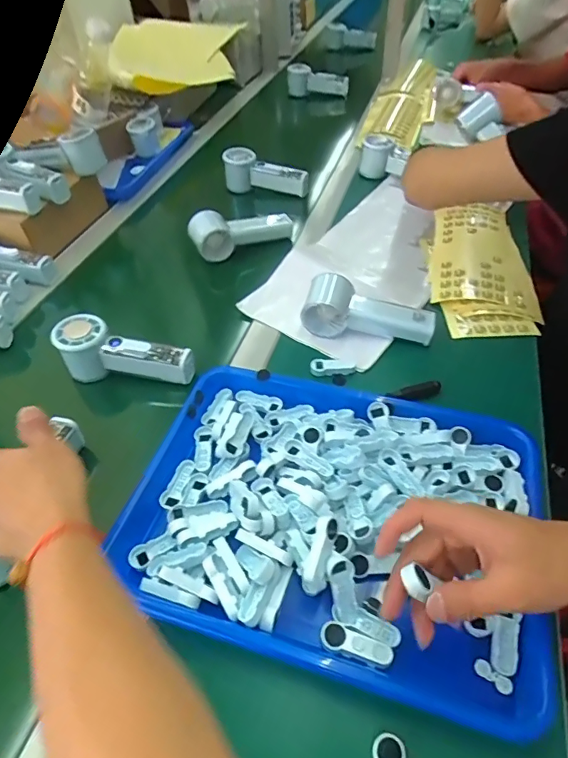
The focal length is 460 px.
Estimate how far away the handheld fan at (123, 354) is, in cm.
53.4
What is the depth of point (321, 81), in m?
1.034
